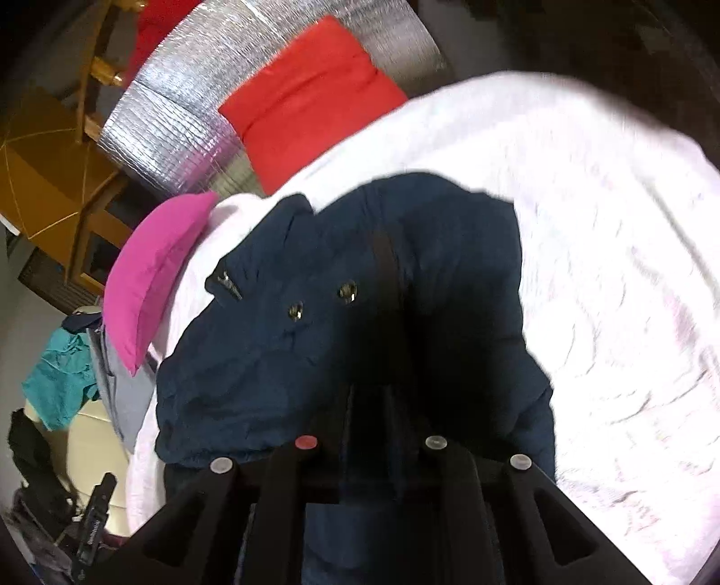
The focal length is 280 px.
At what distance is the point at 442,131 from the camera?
0.28 metres

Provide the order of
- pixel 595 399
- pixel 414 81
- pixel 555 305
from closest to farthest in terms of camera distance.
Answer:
pixel 595 399
pixel 555 305
pixel 414 81

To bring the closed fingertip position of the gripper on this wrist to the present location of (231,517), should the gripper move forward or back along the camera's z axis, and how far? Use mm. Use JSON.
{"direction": "back", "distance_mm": 81}

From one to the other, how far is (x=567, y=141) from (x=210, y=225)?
23.07 inches

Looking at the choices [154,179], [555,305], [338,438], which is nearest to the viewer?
[338,438]

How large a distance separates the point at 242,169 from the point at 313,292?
808mm

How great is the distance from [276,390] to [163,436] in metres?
0.23

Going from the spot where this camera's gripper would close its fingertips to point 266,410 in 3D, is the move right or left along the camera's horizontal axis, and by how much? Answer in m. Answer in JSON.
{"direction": "left", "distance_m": 0.063}

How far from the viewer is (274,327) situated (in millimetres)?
182

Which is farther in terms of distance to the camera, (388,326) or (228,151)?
(228,151)

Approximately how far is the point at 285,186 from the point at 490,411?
51.9 cm

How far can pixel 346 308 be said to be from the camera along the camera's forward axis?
159 mm

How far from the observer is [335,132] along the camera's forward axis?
474mm

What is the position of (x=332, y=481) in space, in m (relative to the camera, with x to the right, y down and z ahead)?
(-0.008, 0.043, 0.063)

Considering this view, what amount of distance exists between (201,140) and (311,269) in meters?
0.80

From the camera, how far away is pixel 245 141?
21.90 inches

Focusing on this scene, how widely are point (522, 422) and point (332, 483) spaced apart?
0.09m

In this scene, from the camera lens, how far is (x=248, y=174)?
761 mm

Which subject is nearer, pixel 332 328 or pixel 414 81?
pixel 332 328

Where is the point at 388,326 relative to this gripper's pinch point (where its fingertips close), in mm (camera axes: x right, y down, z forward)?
(11, -32, 12)

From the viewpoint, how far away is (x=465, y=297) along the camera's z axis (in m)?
0.13

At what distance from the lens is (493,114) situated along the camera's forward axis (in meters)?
0.25

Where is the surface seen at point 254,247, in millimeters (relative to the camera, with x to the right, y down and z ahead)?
(-123, -77, 285)

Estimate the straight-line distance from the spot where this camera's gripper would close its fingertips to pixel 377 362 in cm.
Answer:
1.7

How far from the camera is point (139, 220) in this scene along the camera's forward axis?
67.1 centimetres

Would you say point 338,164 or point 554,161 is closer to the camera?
point 554,161

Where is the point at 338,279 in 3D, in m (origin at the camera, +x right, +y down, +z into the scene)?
(-0.016, -0.024, 0.172)
